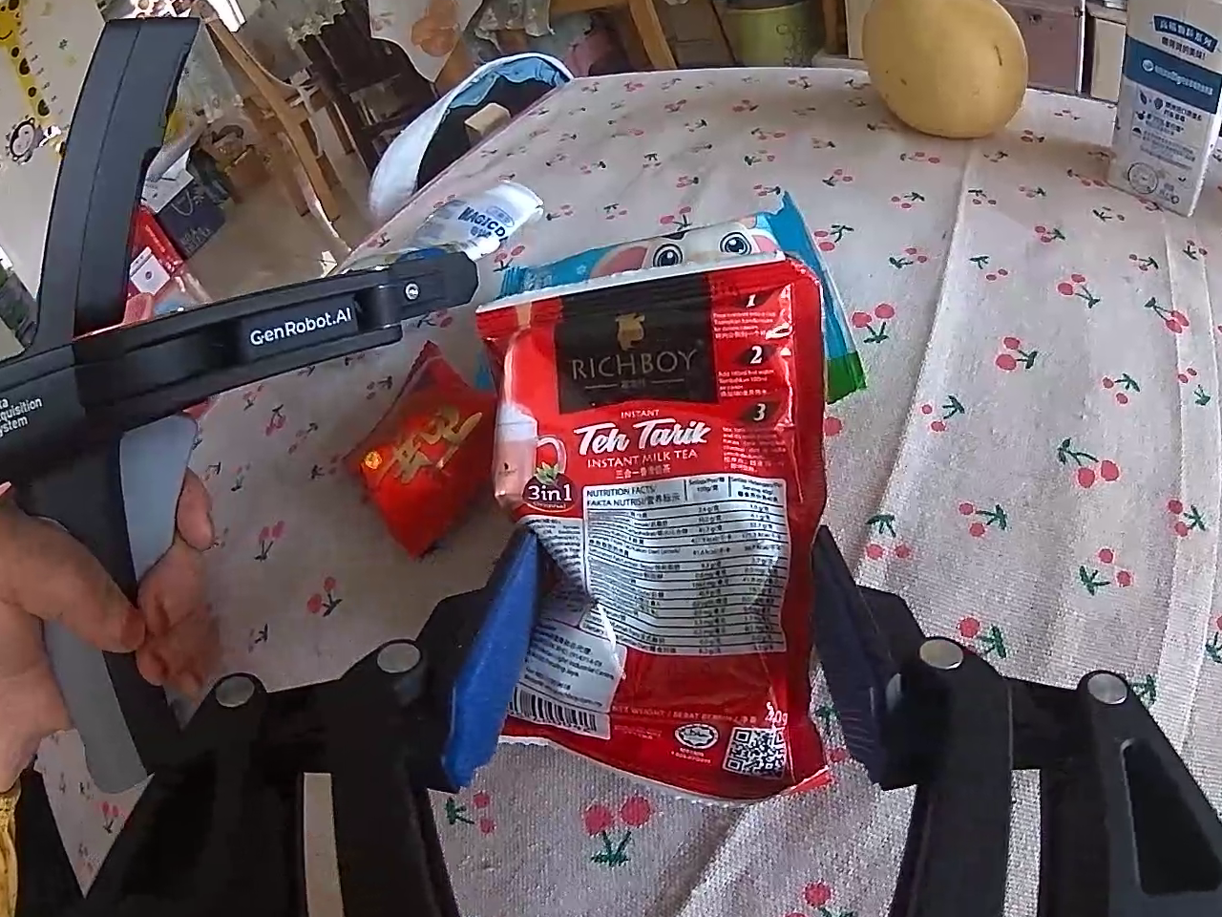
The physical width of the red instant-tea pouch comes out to 6.0 centimeters.
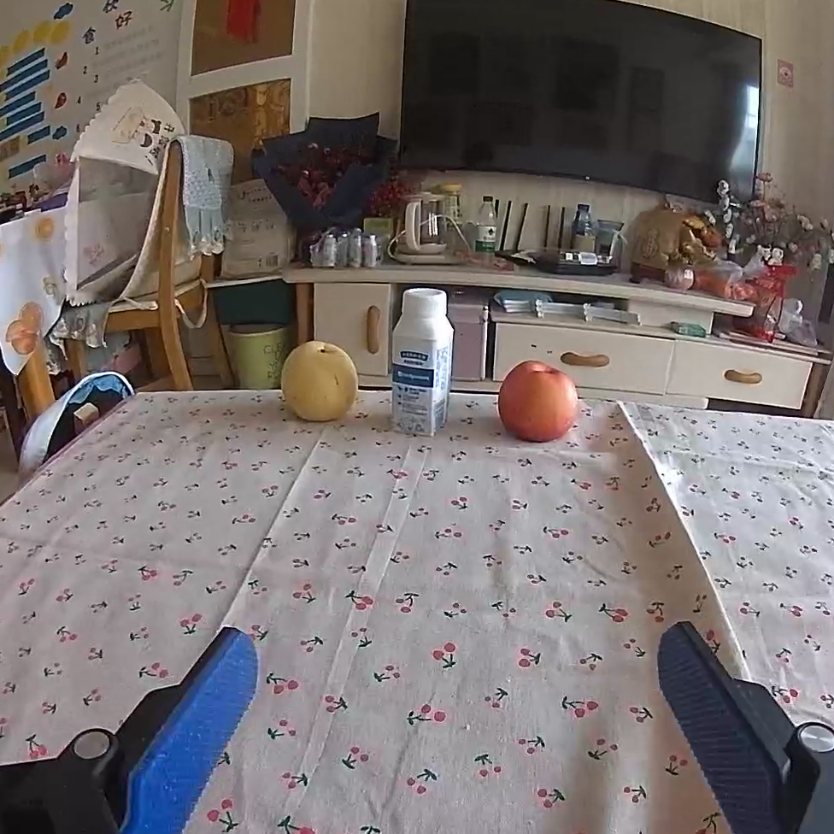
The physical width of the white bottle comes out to 5.6 centimeters.
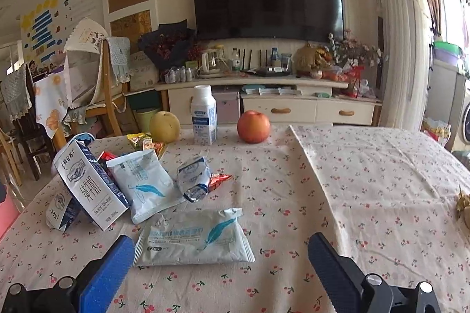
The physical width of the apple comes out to 7.7 centimeters.
